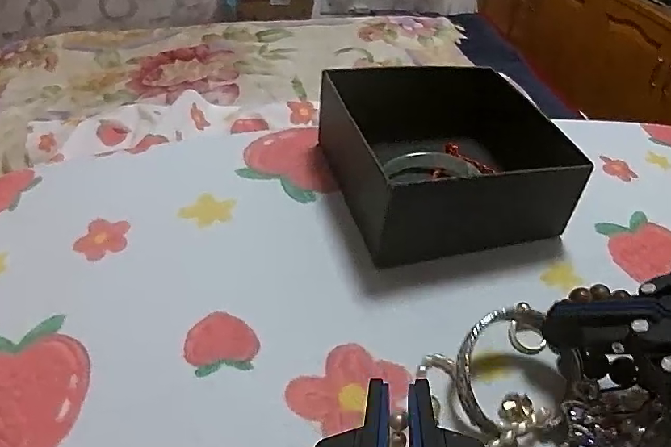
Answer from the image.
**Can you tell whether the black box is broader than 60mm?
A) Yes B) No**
A

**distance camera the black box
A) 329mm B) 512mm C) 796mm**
A

